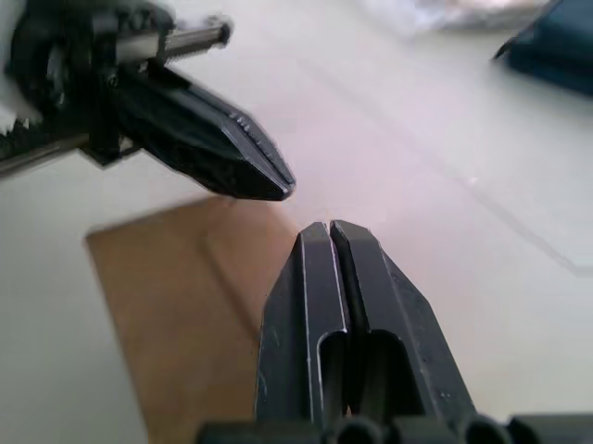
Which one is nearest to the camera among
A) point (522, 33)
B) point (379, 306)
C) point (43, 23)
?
point (379, 306)

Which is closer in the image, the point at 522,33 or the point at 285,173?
the point at 285,173

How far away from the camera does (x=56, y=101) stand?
12.7 centimetres

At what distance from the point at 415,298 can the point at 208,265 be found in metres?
0.074

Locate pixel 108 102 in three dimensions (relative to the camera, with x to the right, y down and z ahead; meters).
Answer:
(-0.068, -0.042, 0.128)

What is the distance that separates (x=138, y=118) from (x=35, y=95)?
0.039 metres

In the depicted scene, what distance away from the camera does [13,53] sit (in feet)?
0.389

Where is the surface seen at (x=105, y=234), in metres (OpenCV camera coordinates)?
(-0.069, 0.005, 0.127)

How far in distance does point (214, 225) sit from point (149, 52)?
70 millimetres

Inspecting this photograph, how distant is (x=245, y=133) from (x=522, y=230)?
0.199m

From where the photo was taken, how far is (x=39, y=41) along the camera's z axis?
0.380 feet

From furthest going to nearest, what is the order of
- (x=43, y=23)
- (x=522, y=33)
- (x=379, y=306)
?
(x=522, y=33)
(x=43, y=23)
(x=379, y=306)

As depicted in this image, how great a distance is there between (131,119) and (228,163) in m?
0.040

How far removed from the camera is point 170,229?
0.131 metres

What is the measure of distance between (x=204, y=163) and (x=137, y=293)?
4.8 centimetres

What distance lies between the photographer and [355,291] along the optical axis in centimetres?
6.6

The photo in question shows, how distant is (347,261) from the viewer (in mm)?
73

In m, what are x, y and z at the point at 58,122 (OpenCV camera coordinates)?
(-0.085, -0.035, 0.126)

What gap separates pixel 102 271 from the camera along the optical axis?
120 mm

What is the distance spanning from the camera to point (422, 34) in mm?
428

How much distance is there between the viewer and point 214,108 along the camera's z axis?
125 mm

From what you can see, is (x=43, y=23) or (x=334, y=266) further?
(x=43, y=23)

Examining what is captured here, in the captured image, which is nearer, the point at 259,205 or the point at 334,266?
the point at 334,266
